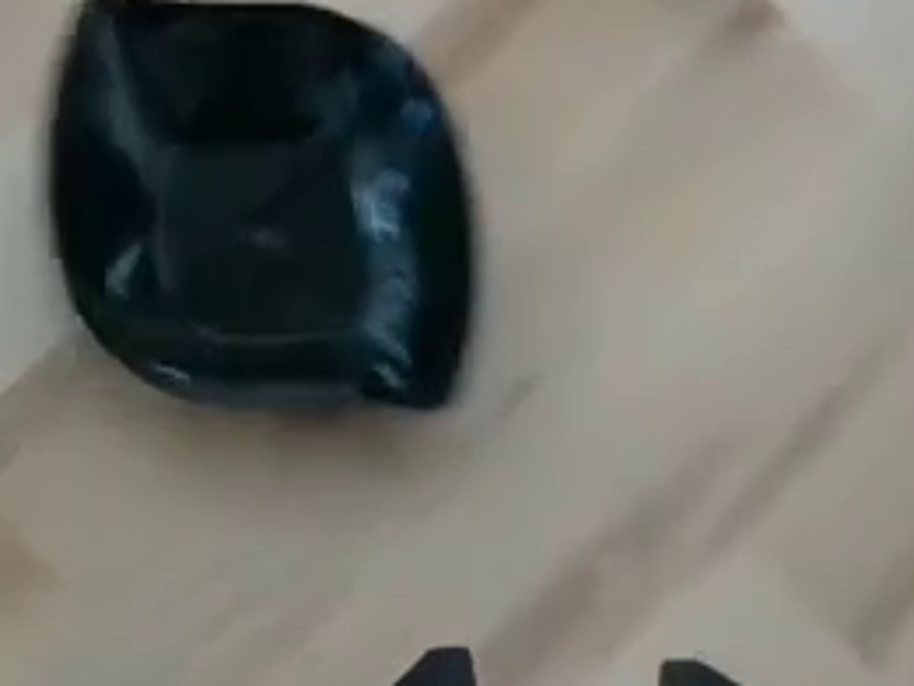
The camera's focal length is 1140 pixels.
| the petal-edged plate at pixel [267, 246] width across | 3.3 inches |
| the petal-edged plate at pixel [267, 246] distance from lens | 9.4 inches |
